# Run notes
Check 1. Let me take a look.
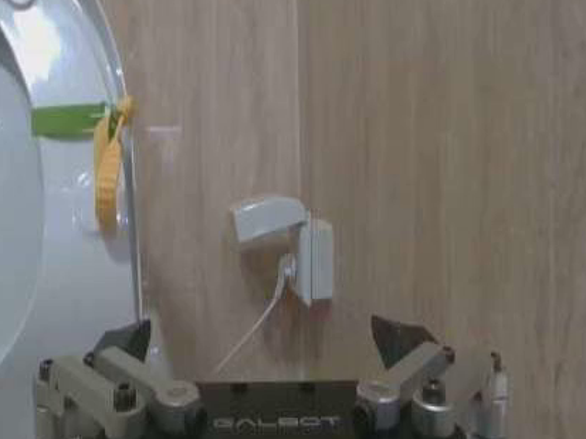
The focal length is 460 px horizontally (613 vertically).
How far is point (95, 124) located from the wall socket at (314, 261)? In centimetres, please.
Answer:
Taking depth into account, point (95, 124) and the wall socket at (314, 261) are 38.4 cm apart.
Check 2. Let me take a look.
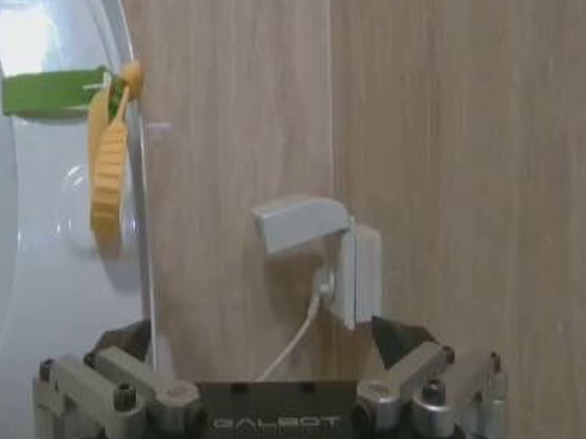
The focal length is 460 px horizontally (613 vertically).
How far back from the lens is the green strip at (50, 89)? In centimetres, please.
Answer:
The depth of the green strip at (50, 89) is 29.7 cm.
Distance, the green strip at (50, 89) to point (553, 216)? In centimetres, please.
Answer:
Taking depth into account, the green strip at (50, 89) and point (553, 216) are 36.6 cm apart.
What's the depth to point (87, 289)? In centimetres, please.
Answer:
The camera sees point (87, 289) at a depth of 28.4 cm.
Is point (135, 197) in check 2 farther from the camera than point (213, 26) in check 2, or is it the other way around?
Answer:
Looking at point (135, 197) in check 2 and point (213, 26) in check 2, the one further back is point (213, 26) in check 2.
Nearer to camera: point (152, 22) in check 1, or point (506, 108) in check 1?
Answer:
Of point (152, 22) in check 1 and point (506, 108) in check 1, the one in front from the camera's view is point (506, 108) in check 1.
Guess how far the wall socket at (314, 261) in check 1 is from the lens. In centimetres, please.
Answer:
From where the picture was taken, the wall socket at (314, 261) in check 1 is about 71.1 cm away.
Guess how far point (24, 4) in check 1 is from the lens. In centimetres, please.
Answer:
Along the camera's viewing axis, point (24, 4) in check 1 is 44.2 cm out.
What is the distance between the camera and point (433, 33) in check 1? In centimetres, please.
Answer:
Seen from the camera, point (433, 33) in check 1 lies at a depth of 49.3 cm.
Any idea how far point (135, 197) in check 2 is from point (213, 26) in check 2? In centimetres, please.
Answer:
The actual distance between point (135, 197) in check 2 and point (213, 26) in check 2 is close to 39.7 cm.
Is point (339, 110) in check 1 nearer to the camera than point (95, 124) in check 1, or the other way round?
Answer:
Between point (95, 124) in check 1 and point (339, 110) in check 1, the lens is nearest to point (95, 124) in check 1.
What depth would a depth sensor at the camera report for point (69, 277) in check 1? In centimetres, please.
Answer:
From where the picture was taken, point (69, 277) in check 1 is about 39.6 cm away.
